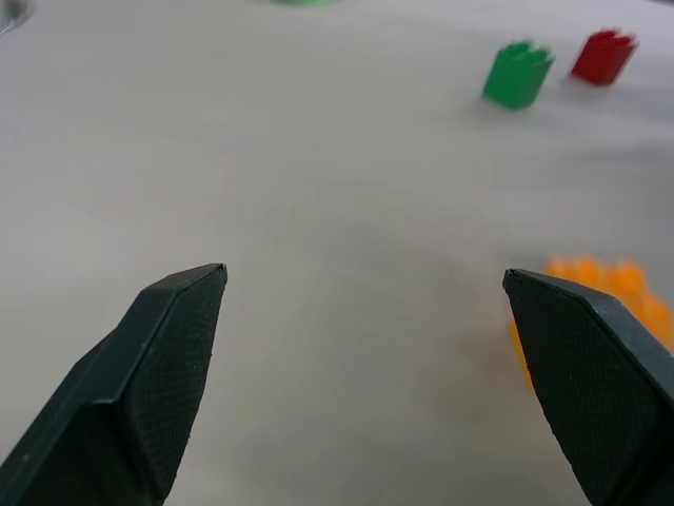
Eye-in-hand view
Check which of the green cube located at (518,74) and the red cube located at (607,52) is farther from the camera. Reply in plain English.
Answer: Between the green cube located at (518,74) and the red cube located at (607,52), the more distant from the lens is the red cube.
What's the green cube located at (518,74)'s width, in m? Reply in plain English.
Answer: To fit around the green cube located at (518,74), the fingers should spread 0.041 m.
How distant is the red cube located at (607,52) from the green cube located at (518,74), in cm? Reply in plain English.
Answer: As the crow flies, the green cube located at (518,74) to the red cube located at (607,52) is 12.1 cm.
